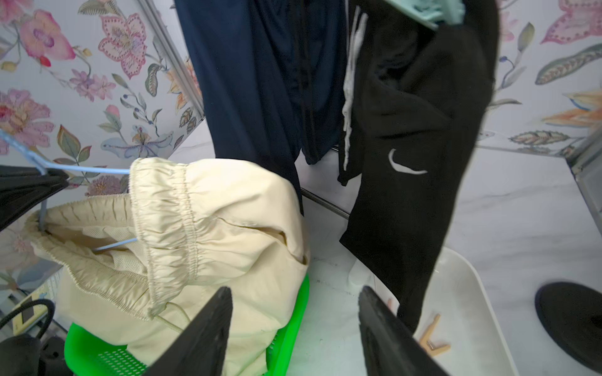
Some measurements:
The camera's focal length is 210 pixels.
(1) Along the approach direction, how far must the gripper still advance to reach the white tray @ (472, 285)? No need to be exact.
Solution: 17 centimetres.
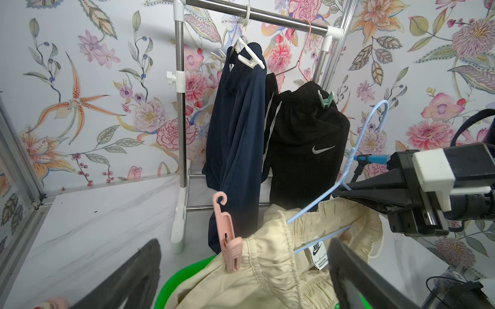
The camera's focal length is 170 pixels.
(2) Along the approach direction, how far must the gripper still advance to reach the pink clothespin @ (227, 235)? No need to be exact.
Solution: 6 centimetres.
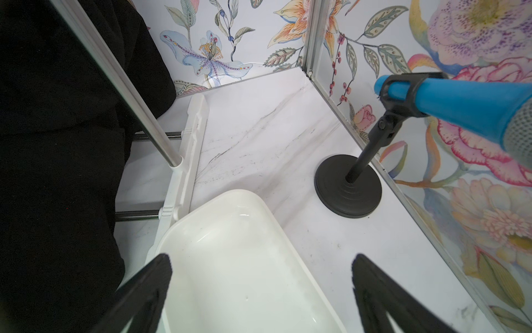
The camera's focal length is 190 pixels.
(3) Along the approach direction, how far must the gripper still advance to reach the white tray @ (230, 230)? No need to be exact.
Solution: 17 centimetres.
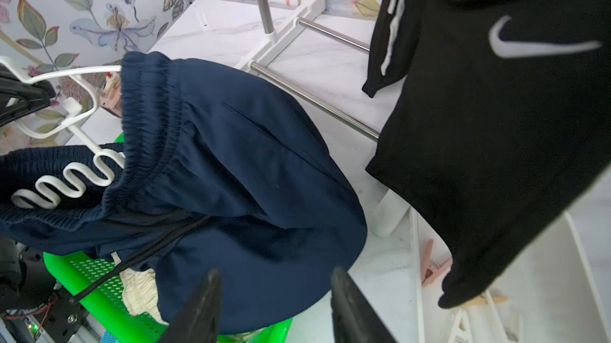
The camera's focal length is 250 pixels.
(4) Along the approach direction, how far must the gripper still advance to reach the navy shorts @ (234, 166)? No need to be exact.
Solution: 11 centimetres.
